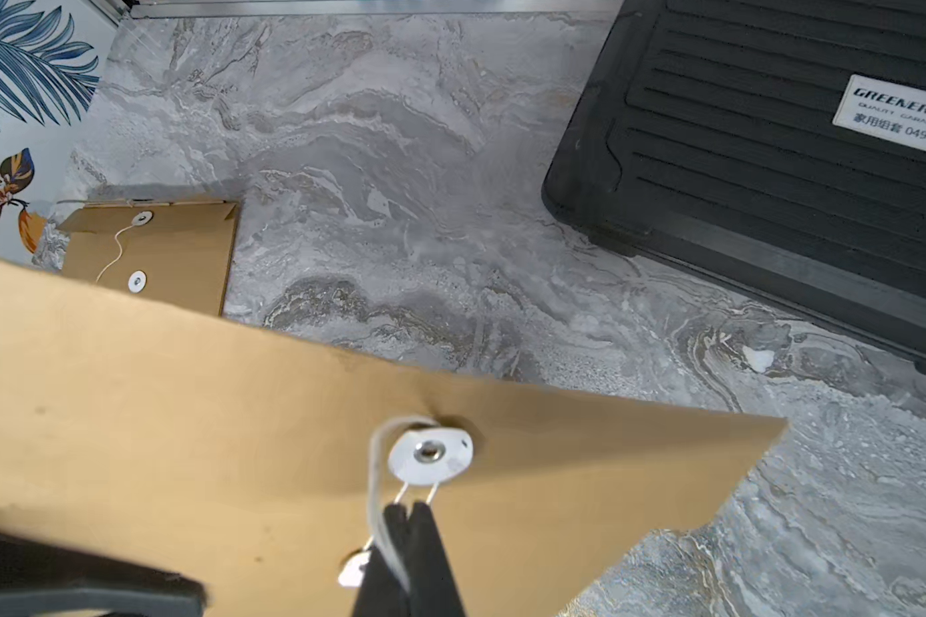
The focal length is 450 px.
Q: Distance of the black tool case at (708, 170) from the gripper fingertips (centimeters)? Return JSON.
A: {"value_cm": 35.1}
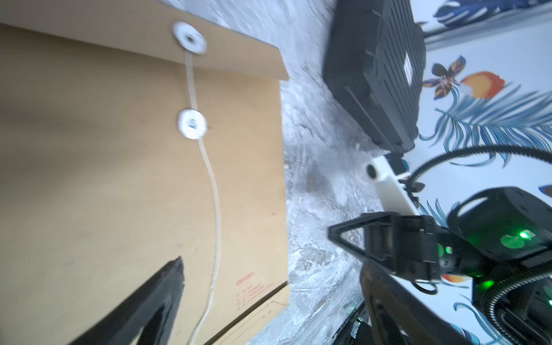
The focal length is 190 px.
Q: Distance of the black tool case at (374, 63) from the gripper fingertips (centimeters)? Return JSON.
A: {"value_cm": 29.6}
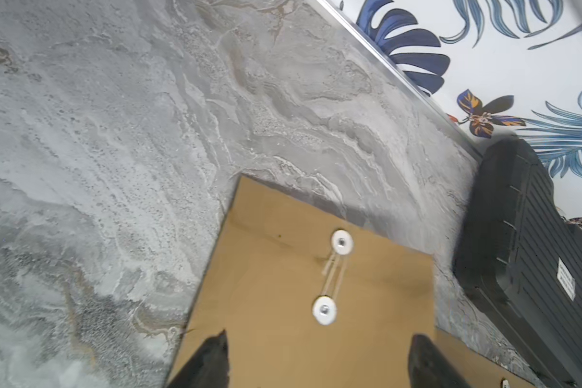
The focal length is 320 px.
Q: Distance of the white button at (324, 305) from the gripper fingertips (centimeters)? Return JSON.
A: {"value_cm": 24.2}
